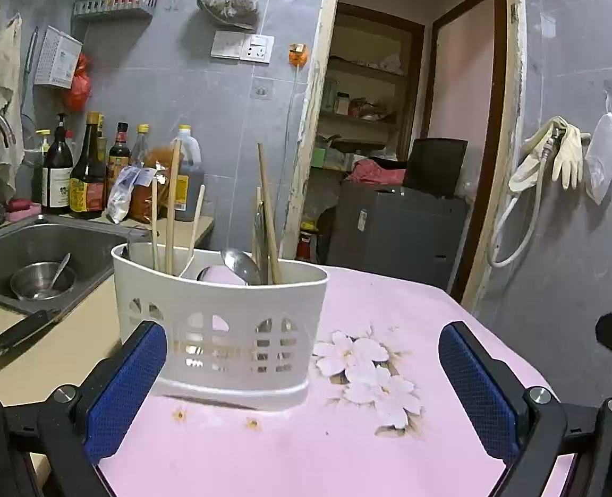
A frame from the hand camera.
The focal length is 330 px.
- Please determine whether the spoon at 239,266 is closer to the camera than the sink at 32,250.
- Yep.
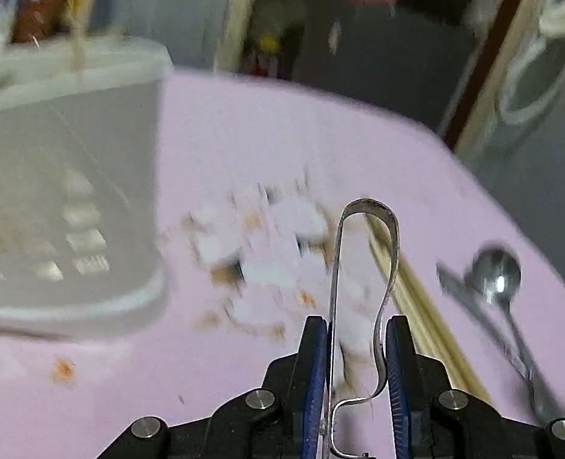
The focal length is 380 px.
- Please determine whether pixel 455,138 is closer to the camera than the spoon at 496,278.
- Nope.
